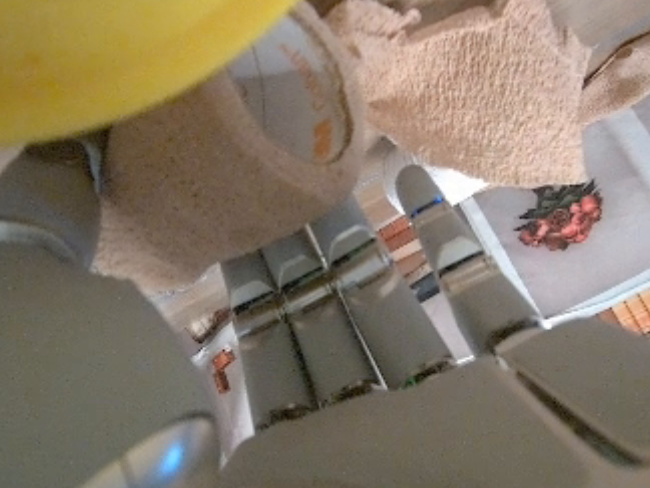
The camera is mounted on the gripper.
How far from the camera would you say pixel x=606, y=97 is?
15.2 in
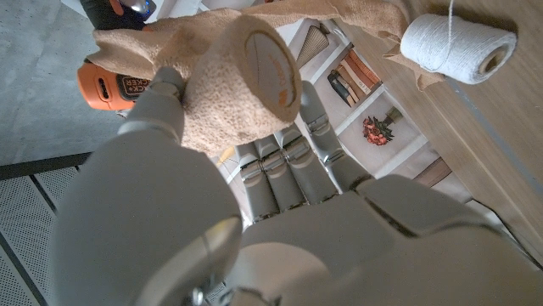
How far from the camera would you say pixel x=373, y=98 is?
22.8 in
